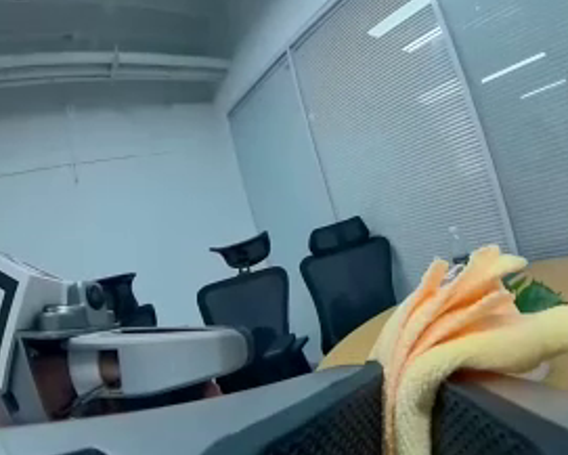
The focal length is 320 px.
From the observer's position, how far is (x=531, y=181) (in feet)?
3.188

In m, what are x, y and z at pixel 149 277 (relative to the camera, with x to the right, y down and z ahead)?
(-1.100, 0.406, 2.700)

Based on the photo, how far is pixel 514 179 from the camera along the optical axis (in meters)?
1.032

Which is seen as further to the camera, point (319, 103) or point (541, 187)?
point (319, 103)

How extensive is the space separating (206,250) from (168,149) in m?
0.958

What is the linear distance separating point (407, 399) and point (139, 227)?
9.648ft

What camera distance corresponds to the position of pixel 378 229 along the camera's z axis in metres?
1.729

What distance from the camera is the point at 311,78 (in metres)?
1.959

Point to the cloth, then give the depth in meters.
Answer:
(428, 391), 0.089 meters

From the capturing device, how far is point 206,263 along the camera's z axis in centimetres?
282.8

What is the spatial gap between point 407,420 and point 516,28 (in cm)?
142.5

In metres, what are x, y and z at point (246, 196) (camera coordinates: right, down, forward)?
(-0.346, -0.281, 2.999)

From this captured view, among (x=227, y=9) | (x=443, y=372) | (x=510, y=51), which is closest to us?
(x=443, y=372)

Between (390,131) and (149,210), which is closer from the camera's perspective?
(390,131)

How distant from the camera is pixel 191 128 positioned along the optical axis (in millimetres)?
3032

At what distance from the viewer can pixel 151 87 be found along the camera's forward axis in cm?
302.2

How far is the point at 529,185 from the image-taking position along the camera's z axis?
3.227 feet

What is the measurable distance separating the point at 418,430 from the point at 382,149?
1636 mm
